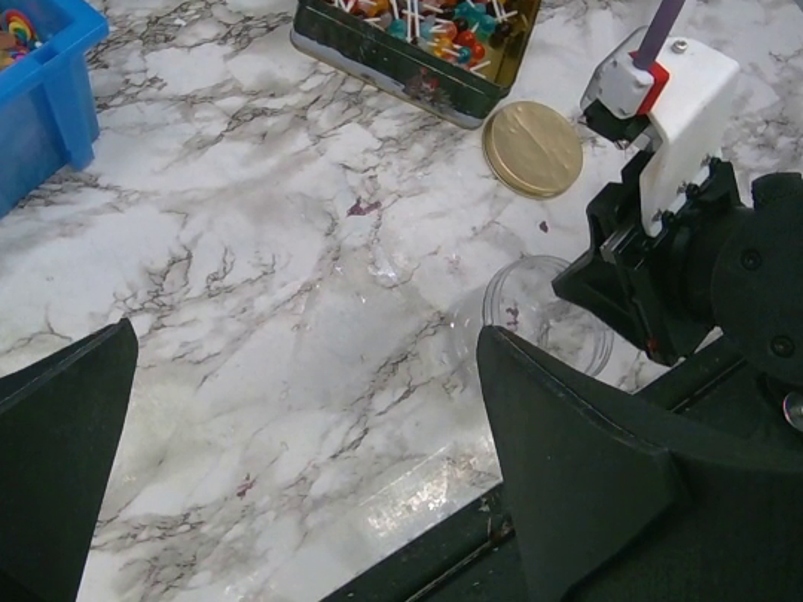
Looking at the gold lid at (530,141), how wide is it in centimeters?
8.3 cm
